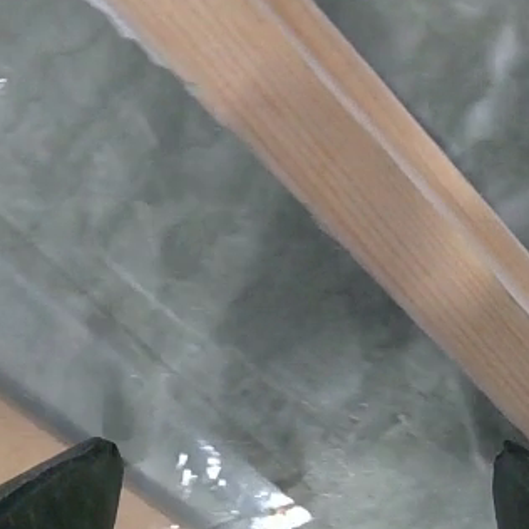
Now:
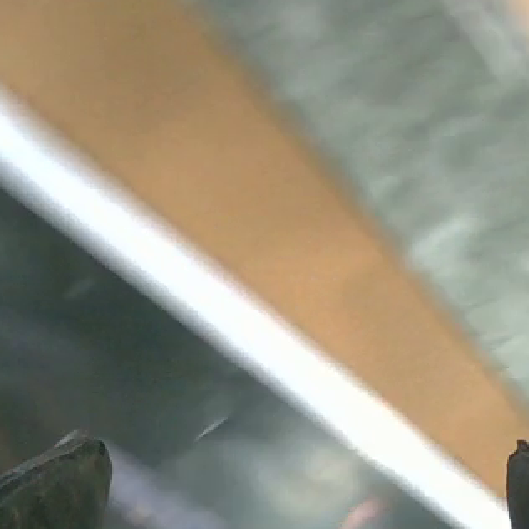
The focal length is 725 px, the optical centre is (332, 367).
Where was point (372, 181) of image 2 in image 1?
[59, 305]
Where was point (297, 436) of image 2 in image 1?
out of view
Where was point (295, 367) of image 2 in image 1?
out of view
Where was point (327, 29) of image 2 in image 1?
out of view
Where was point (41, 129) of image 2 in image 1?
out of view
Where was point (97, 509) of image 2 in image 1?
on the gripper
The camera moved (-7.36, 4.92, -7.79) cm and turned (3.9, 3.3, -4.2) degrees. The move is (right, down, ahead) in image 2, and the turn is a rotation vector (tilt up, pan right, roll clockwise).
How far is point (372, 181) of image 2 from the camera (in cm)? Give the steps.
Same point in image 1: (59, 305)
Lens distortion: small
Corrected for the turn = (59, 305) rotated by (-3.9, -3.3, 4.2) degrees = (15, 332)
Shift in x = 15 - 372 = -357 px
Pixels from centre = 15 - 332 = -317 px
Depth = (focal length * move right - pixels from centre * move ahead) / shift = (725 * (-7.36) - (-317) * (-7.79)) / (-357) = (-5336 - 2469.43) / (-357) = -7805.43 / (-357) = 21.9 cm
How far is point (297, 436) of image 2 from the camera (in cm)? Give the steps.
Same point in image 1: out of view, so can't triangulate
Depth by eye ~ 25.1 cm
